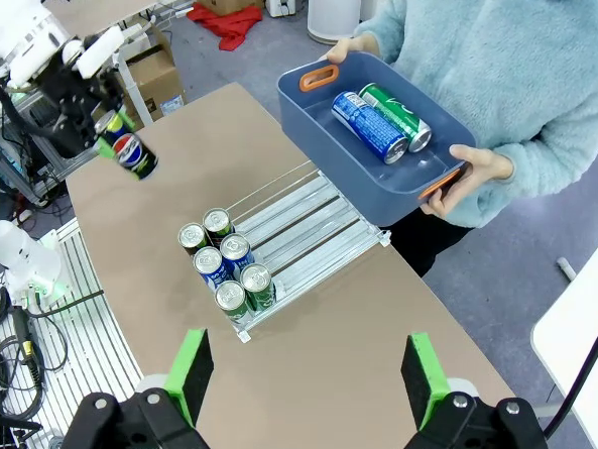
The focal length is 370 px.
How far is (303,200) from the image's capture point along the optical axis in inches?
32.88

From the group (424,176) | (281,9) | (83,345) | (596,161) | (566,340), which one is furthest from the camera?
(281,9)

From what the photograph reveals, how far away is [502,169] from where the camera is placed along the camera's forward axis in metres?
0.485

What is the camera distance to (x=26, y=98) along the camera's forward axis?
1.325 metres

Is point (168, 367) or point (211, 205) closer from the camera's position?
point (168, 367)

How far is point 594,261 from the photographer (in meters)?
0.752

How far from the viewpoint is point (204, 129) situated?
962mm

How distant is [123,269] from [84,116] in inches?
17.33

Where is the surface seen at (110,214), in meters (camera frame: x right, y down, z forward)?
(-0.479, -0.029, 0.838)

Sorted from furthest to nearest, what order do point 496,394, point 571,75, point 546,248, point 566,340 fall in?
point 546,248 → point 566,340 → point 496,394 → point 571,75

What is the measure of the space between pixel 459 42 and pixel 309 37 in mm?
2338

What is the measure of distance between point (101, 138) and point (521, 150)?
2.119 ft

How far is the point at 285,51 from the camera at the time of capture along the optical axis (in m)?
2.463

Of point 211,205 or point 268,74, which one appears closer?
point 211,205

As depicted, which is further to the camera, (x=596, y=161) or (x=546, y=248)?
(x=596, y=161)

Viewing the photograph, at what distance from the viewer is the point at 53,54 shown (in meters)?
0.330

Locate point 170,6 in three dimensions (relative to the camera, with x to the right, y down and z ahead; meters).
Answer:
(-1.186, -2.037, 2.807)

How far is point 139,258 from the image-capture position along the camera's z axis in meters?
0.779

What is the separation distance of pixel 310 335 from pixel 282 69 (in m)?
2.122

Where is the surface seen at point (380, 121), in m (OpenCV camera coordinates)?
(0.132, -0.168, 0.564)

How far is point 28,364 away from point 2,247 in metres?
0.329

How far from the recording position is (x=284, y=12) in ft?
8.669

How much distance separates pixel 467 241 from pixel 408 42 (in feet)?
4.700
